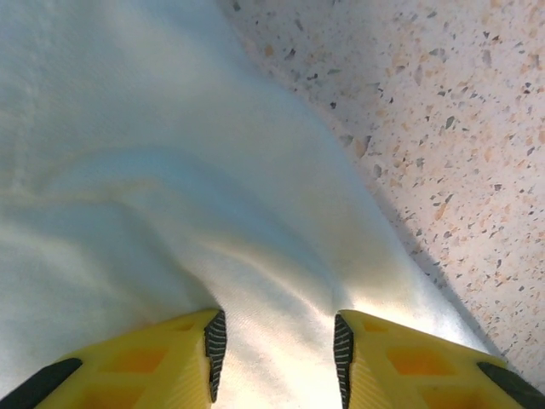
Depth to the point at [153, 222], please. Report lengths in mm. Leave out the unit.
77
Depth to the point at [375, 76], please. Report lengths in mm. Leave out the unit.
82
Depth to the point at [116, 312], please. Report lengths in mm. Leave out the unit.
82
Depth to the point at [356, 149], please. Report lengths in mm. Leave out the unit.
88
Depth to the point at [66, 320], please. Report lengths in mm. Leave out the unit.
79
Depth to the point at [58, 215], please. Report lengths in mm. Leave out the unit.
69
